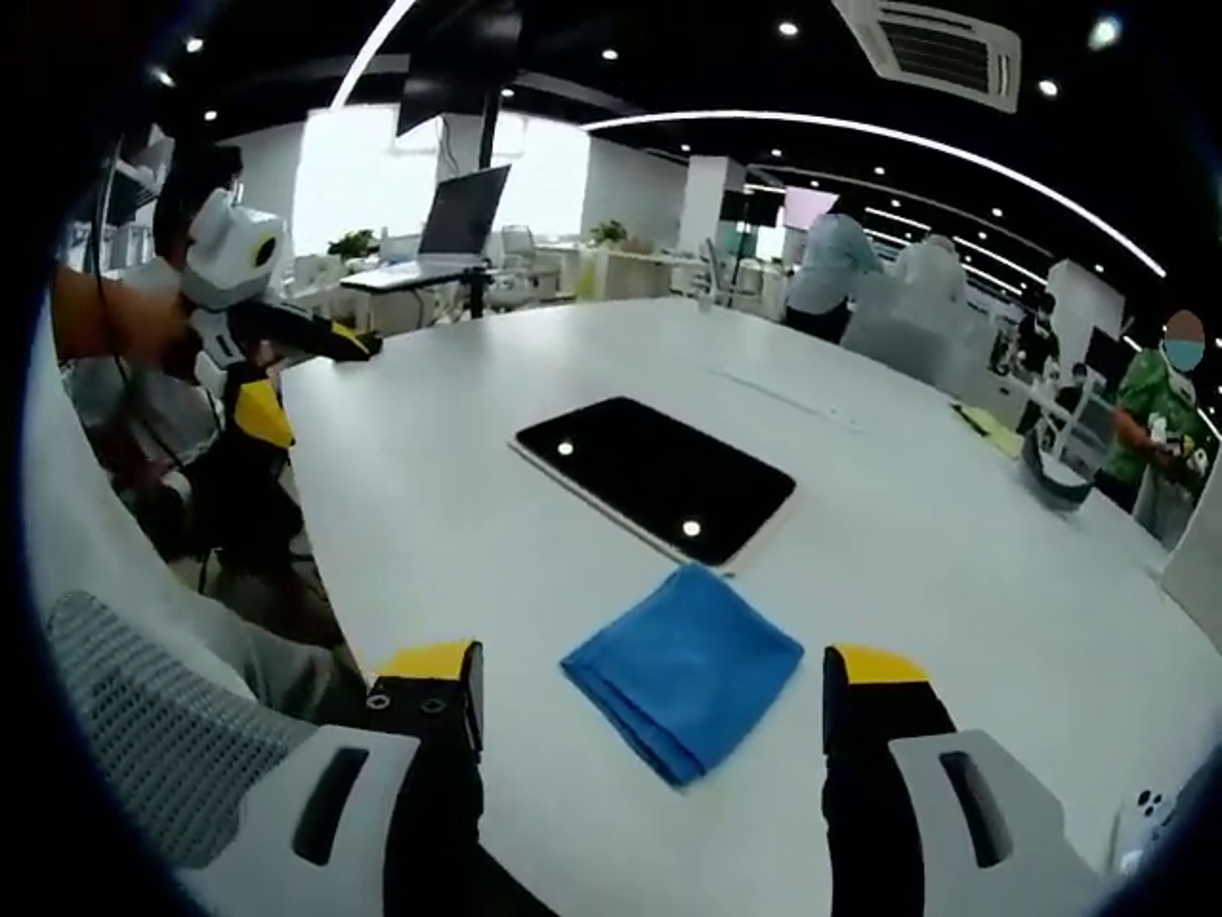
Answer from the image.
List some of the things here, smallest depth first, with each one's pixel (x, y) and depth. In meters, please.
blue cloth: [688, 671], 0.186 m
black tablet: [695, 495], 0.329 m
black monitor: [463, 213], 0.782 m
green potted plant: [361, 243], 2.071 m
black monitor: [747, 209], 3.669 m
office chair: [518, 281], 3.968 m
green potted plant: [610, 232], 4.415 m

